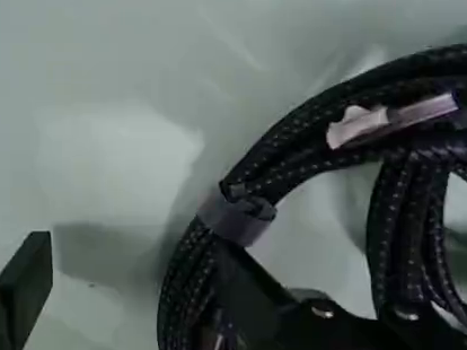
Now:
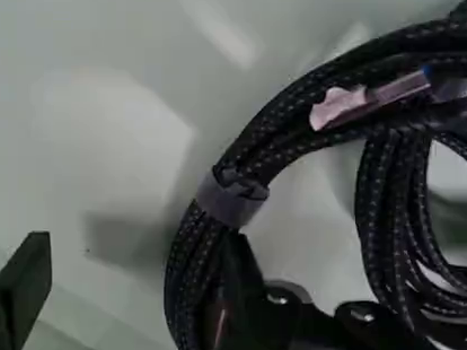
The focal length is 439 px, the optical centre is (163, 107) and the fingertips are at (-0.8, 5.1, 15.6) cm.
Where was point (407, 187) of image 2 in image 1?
[424, 217]
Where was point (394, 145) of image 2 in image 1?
[411, 171]
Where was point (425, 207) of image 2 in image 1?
[441, 239]
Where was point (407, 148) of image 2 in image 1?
[426, 175]
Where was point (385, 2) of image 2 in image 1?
[399, 28]
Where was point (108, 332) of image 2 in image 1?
out of view
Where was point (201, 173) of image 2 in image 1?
[205, 190]
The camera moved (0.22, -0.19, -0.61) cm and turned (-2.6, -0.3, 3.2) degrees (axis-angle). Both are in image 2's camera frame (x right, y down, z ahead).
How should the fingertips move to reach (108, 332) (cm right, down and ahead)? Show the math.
Same point in image 1: out of view, so can't triangulate
Depth ~ 18.6 cm
Right of the camera = (x - centre x) * depth / focal length = (108 - 163) * 18.6 / 439 = -2.3 cm
Down from the camera = (y - centre y) * depth / focal length = (332 - 107) * 18.6 / 439 = 9.5 cm
Offset = (right, down, depth) - fingertips = (-2.3, 9.5, 18.6) - (-0.8, 5.1, 15.6) = (-1.5, 4.4, 3.0) cm
Is that point where the fingertips would close? no
